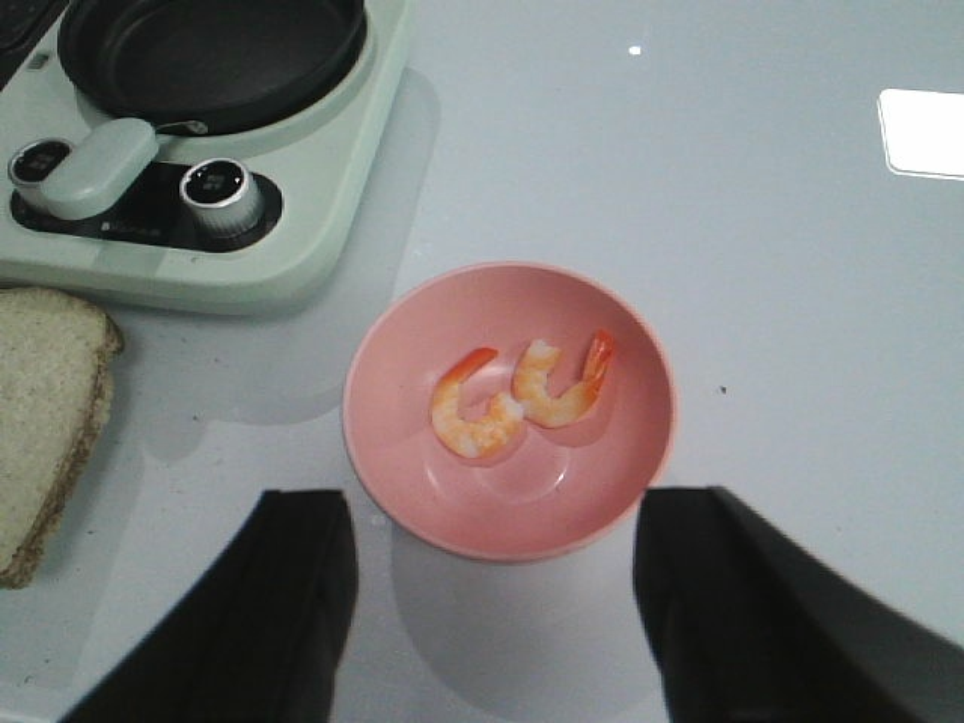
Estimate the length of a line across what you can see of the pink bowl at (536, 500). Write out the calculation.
Real size ≈ 13.2 cm
Edge pixels: (344, 411), (674, 411)
Size in the image = 674 − 344 = 330 px
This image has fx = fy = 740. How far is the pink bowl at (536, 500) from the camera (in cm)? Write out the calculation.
Distance = focal length × real size / size in the image = 740 × 13.2 / 330 = 29.6 cm
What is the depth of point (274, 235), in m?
0.35
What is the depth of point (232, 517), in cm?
33.8
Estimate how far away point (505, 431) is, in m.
0.34
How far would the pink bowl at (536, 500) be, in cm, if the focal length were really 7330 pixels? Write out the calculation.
Distance = focal length × real size / size in the image = 7330 × 13.2 / 330 = 293.2 cm
